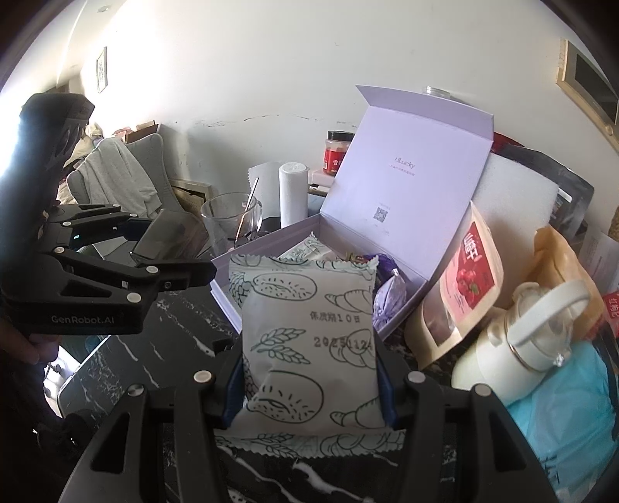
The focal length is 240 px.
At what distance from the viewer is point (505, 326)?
162 mm

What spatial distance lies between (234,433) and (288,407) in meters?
0.023

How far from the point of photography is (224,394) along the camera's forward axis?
7.0 cm

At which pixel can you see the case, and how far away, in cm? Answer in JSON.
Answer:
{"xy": [163, 231], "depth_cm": 13.9}

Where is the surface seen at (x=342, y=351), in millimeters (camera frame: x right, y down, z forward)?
(13, 31, 83)

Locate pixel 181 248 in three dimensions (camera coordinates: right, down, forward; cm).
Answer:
(-8.2, -1.2, 13.8)

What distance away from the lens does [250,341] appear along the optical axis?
87 millimetres

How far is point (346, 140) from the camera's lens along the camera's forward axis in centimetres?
47.5

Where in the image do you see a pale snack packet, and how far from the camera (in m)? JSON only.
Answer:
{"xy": [310, 333], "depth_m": 0.085}

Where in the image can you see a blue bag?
[561, 417]

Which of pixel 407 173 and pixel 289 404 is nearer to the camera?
pixel 289 404

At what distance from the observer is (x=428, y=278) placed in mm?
295

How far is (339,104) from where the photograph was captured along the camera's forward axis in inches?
18.37

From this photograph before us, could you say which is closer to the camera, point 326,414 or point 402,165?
point 326,414

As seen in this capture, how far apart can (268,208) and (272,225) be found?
0.122 ft

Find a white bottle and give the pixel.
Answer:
[518,341]

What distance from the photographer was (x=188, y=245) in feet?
0.466

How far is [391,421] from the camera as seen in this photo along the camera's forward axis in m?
0.062

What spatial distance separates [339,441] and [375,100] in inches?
17.00

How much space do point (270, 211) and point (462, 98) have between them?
1.600ft
